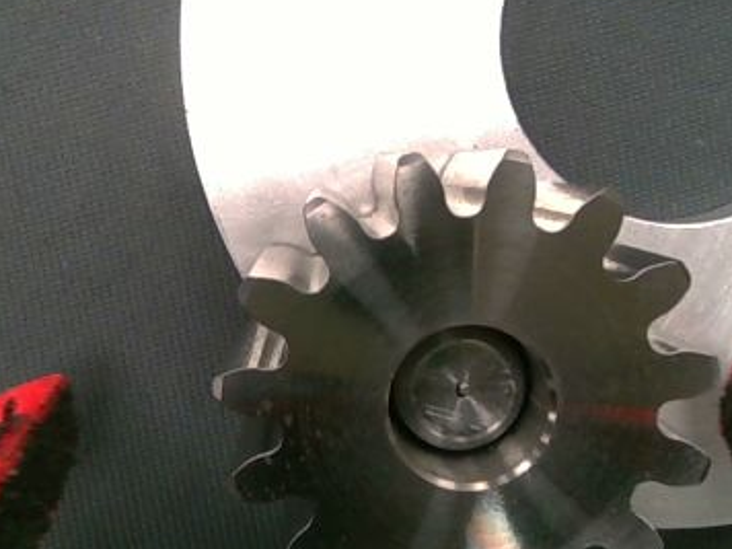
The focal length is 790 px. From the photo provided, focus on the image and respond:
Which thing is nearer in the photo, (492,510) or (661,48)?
(492,510)

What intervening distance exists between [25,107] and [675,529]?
0.114m

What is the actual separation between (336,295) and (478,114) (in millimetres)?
41

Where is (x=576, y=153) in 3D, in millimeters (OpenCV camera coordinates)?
(30, -18, 115)

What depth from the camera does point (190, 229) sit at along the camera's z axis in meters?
0.112

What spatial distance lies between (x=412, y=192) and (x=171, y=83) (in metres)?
0.049

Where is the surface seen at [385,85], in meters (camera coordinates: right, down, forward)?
(0.003, -0.026, 0.106)

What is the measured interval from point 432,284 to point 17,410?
5.0 cm

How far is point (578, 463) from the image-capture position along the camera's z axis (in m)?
0.087

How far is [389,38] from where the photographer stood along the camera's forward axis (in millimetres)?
105

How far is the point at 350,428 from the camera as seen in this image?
0.274 feet

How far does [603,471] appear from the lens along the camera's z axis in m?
0.087

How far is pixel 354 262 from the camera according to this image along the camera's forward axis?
79 millimetres

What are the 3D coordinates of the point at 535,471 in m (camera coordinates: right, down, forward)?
(0.018, 0.021, 0.087)

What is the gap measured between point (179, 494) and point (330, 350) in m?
0.050

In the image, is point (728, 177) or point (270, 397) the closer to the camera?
point (270, 397)

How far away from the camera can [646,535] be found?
89mm

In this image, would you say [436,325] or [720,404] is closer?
[436,325]

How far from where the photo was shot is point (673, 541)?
124mm

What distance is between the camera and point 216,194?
4.20 inches

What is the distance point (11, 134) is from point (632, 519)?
94 millimetres
